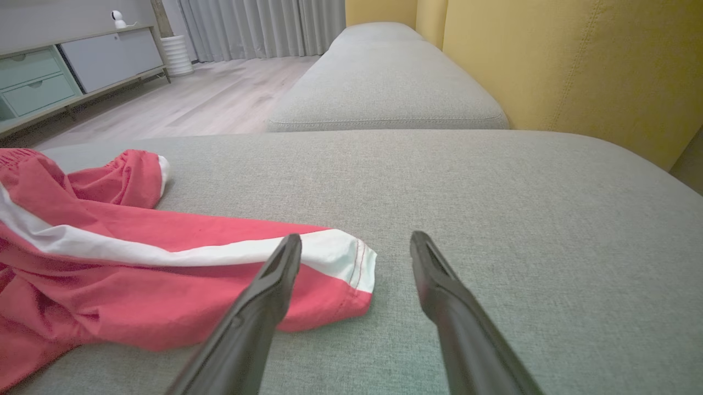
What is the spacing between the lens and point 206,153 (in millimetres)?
364

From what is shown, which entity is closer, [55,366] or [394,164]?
[55,366]

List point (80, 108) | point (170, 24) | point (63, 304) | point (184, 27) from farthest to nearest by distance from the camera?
point (184, 27), point (170, 24), point (80, 108), point (63, 304)

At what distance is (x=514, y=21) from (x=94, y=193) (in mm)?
820

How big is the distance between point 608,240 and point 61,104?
2684mm

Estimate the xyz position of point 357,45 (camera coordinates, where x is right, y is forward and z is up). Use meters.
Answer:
(0.027, 1.180, 0.768)

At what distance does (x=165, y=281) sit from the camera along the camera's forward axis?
0.16 meters

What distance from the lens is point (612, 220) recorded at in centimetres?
23.1

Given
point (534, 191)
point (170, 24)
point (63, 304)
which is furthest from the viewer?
point (170, 24)

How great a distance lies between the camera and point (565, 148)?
0.35 metres

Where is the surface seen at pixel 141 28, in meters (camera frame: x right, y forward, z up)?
(-1.825, 2.249, 1.660)

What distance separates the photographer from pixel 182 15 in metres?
3.21

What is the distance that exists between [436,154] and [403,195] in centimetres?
10.1

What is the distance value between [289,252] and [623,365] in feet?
0.65

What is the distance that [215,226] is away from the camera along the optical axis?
0.655 ft

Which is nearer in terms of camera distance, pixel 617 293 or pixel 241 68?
pixel 617 293

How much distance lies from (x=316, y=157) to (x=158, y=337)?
0.786 ft

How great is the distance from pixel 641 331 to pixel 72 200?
391 millimetres

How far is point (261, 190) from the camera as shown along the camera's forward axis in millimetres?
278

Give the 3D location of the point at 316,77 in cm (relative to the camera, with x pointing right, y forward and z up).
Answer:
(-10.3, 77.5, 40.9)

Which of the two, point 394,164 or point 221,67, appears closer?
point 394,164

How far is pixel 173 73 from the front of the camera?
2803mm

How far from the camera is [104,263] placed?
16.6cm
